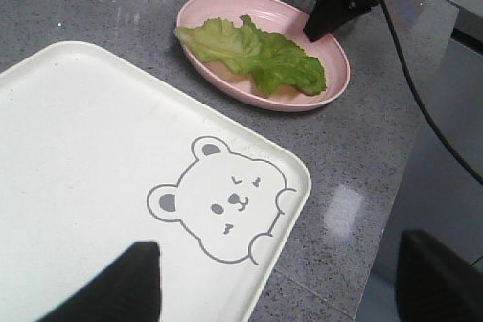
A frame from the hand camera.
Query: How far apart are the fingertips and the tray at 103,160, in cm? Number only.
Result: 28.9
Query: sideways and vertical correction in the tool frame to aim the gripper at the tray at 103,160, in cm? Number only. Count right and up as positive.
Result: -13.1, -7.5
